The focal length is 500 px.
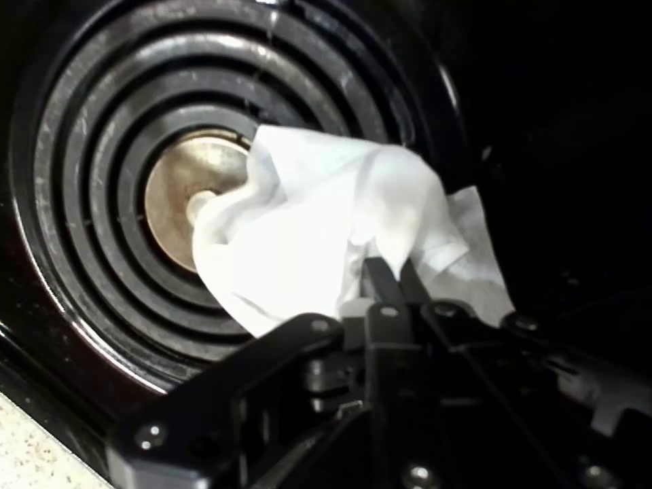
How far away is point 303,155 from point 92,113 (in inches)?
3.27

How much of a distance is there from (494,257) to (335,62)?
0.276 ft

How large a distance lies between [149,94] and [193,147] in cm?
2.4

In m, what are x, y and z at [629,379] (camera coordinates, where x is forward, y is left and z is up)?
(0.103, -0.061, -0.027)

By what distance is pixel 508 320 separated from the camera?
12.7 centimetres

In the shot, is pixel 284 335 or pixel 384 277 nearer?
pixel 284 335

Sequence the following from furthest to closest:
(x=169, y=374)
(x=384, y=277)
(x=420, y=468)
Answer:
(x=169, y=374), (x=384, y=277), (x=420, y=468)

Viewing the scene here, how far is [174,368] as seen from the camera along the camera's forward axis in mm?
207

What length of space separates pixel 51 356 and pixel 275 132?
15.6cm

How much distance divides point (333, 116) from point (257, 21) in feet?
0.13

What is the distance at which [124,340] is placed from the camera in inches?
8.14

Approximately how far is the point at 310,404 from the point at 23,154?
0.16 meters

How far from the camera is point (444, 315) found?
0.13 m

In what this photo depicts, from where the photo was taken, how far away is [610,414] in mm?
106

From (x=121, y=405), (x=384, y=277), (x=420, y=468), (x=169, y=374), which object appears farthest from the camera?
(x=121, y=405)

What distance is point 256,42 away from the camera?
167mm

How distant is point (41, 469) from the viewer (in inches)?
12.54

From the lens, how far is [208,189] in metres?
0.18

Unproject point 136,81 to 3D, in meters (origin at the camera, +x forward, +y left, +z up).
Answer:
(0.178, 0.069, 0.059)

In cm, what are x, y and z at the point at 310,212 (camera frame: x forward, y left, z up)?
(16.1, 0.5, 1.0)

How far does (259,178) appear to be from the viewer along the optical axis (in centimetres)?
17.0

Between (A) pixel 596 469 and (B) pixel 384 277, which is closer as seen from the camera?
(A) pixel 596 469

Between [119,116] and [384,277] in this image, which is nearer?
[384,277]
